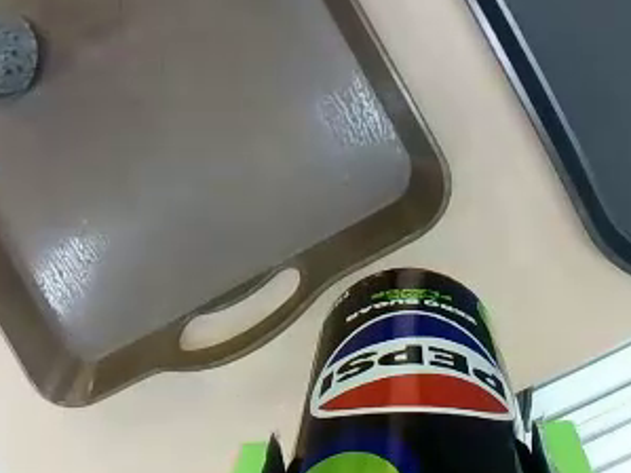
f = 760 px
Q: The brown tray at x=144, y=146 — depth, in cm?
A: Somewhere near 43 cm.
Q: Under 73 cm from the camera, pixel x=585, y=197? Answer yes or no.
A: Yes.
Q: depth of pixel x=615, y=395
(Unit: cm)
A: The depth is 55 cm.
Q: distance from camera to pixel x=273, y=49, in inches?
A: 16 in or so.
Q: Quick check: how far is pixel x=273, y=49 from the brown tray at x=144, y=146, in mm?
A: 93 mm or so.
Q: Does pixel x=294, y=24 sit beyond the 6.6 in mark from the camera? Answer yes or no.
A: Yes.
